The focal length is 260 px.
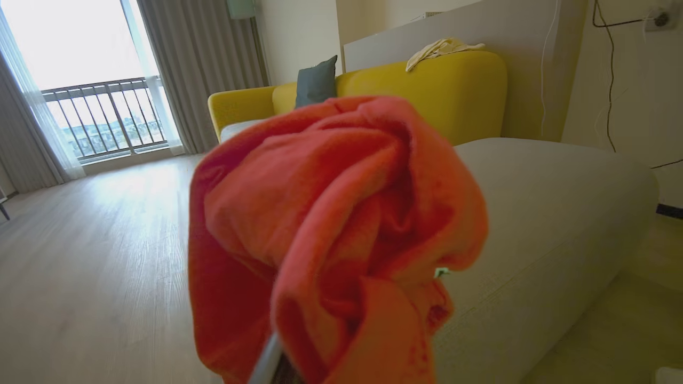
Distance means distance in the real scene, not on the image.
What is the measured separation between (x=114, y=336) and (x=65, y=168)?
2.84 metres

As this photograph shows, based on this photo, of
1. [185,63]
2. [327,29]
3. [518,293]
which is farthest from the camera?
[185,63]

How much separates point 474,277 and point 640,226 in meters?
0.45

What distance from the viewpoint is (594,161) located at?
0.60 metres

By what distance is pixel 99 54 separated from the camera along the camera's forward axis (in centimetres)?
260.9

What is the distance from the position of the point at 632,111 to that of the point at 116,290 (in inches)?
78.60

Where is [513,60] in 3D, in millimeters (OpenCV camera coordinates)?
(700, -536, 1056)

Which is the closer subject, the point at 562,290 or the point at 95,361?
the point at 562,290

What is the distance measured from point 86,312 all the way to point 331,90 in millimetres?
1559

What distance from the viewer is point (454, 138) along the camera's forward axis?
42.40 inches

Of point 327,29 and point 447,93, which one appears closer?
point 447,93

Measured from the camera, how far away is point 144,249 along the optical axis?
118.7 cm

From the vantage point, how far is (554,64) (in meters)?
0.97

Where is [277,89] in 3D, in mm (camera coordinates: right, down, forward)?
(-621, -1002, 2572)

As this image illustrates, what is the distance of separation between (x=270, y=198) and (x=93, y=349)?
1022 millimetres

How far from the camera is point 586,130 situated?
41.87 inches

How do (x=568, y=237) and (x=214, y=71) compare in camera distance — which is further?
(x=214, y=71)

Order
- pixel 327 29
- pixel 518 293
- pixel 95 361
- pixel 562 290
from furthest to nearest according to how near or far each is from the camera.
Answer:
pixel 327 29, pixel 95 361, pixel 562 290, pixel 518 293

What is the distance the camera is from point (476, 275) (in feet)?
1.09

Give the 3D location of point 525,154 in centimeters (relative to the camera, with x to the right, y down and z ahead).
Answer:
(49.0, -10.1, 69.8)

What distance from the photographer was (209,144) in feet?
10.71

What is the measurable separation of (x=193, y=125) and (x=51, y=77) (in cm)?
133.0

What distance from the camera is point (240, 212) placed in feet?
0.25
